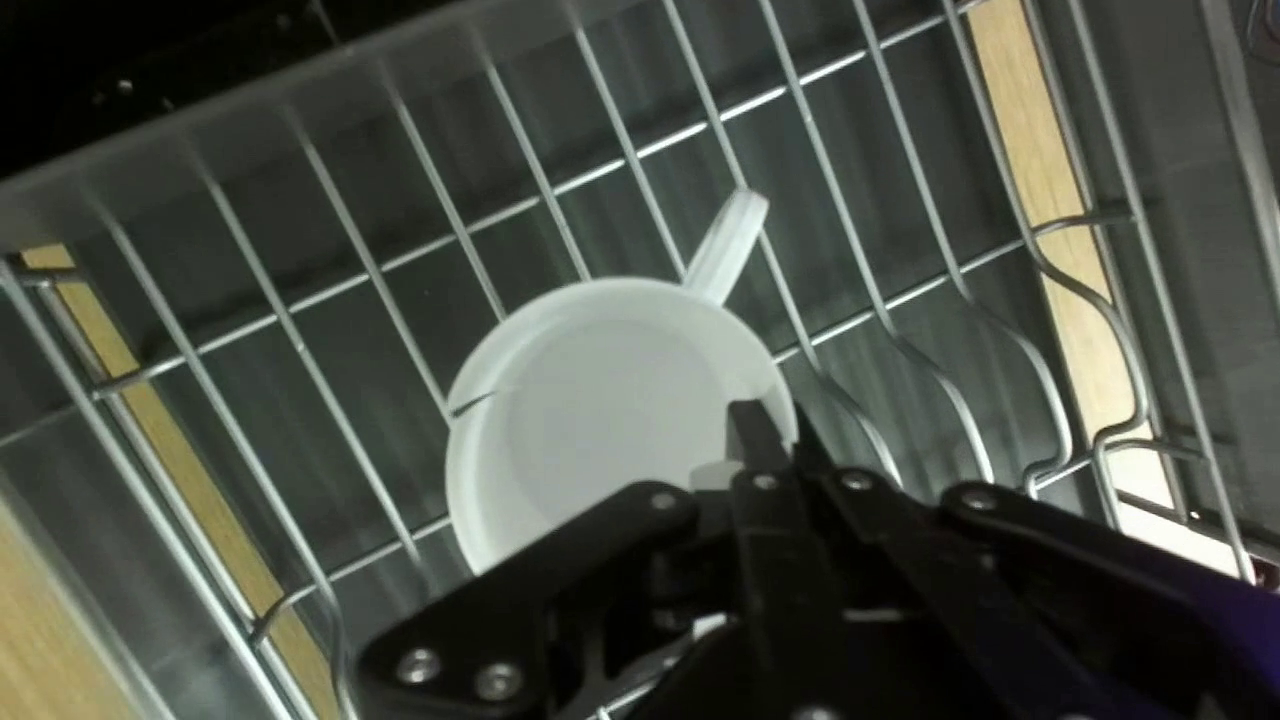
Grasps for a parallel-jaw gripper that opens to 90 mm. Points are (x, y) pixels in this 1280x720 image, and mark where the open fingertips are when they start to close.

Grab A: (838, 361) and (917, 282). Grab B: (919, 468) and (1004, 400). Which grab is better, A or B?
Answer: B

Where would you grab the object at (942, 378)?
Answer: [[920, 428], [977, 386]]

